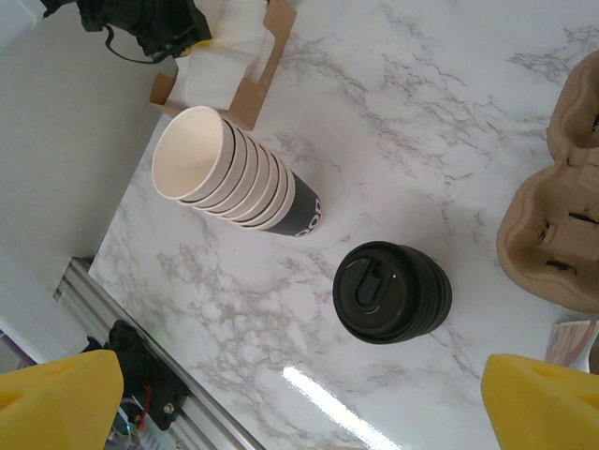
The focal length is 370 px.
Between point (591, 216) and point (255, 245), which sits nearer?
point (591, 216)

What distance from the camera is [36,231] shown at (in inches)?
26.42

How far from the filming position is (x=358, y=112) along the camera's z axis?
48.7 centimetres

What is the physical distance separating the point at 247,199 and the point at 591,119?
31.1 cm

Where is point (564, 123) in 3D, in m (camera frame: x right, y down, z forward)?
(0.220, -0.087, 0.302)

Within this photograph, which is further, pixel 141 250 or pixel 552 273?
pixel 141 250

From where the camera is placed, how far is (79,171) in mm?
685

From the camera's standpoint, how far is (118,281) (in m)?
0.66

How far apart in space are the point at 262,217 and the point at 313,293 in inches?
5.52

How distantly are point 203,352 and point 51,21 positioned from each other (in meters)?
0.56

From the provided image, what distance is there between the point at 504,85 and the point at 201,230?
450 mm

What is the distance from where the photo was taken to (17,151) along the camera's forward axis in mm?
599

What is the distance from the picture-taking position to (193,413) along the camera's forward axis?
513mm

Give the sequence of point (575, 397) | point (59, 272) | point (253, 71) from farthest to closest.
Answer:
point (59, 272)
point (253, 71)
point (575, 397)

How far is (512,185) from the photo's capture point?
1.239ft

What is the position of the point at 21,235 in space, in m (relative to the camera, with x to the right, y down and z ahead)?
(-0.499, 0.014, 0.654)

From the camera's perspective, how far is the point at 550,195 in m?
0.31
